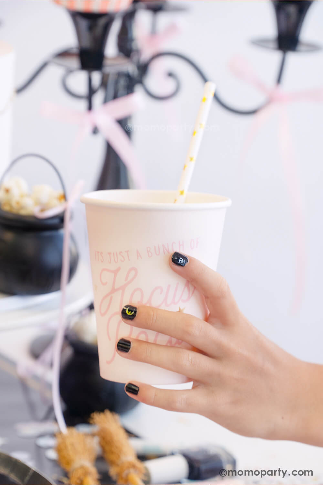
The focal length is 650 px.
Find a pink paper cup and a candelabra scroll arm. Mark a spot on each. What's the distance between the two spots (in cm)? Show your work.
Pink paper cup: pixel (146, 266), depth ≈ 36.3 cm
Candelabra scroll arm: pixel (204, 79), depth ≈ 53.6 cm
Offset in the image plane ≈ 15.5 cm
Depth offset = 53.6 - 36.3 = 17.3 cm
Distance = √(offset in the image plane² + depth offset²) = √(15.5² + 17.3²) = 23.2 cm
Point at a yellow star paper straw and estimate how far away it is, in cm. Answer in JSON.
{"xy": [195, 142], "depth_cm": 37.3}
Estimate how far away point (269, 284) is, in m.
0.728
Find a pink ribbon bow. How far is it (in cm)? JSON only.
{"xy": [105, 127], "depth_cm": 57.0}
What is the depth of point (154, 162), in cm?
70.7
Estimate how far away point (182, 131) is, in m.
0.695
